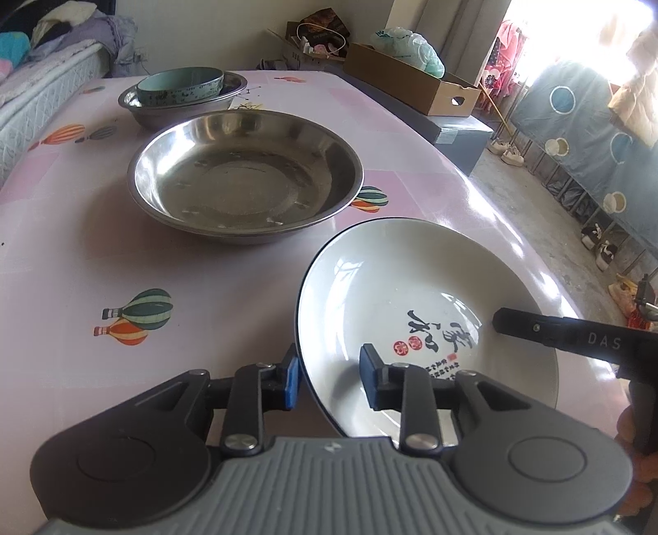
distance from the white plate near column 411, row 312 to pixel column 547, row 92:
236.4 centimeters
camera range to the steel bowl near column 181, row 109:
26.3 centimeters
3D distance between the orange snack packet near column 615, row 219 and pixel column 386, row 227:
not in view
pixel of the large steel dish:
column 244, row 176
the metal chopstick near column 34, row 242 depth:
no metal chopstick in view
